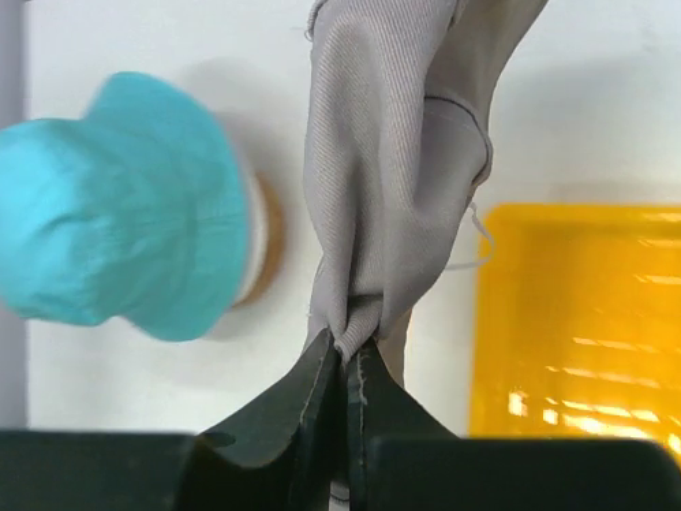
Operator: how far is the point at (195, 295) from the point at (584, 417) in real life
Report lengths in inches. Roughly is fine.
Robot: about 13 in
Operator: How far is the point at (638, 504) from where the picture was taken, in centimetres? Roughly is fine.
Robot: about 3 cm
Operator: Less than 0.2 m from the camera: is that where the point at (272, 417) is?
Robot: yep
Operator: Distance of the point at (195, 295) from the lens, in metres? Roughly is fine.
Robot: about 0.48 m
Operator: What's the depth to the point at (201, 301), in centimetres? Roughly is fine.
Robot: about 48 cm
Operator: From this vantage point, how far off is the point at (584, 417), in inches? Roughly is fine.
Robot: about 15 in
